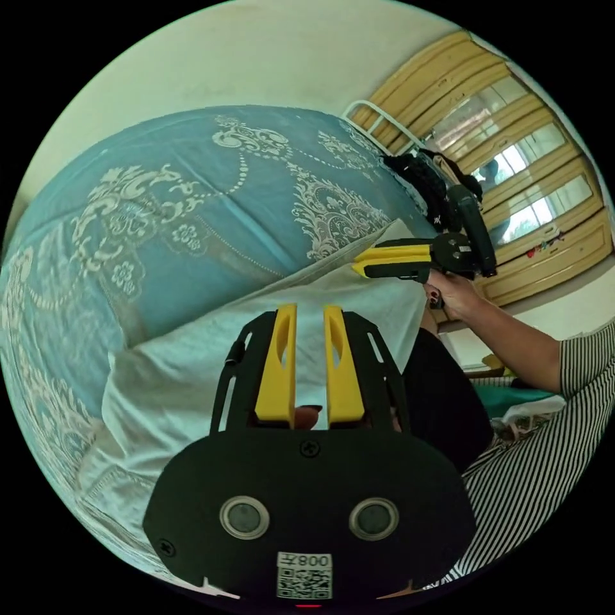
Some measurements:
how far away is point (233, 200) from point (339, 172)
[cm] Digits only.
45.3
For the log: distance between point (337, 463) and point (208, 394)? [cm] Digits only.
24.1
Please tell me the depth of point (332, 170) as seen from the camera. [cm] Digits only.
53.6
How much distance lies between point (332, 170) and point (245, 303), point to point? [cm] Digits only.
60.6
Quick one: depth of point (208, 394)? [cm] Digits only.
21.7
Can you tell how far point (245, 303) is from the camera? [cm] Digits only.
26.9
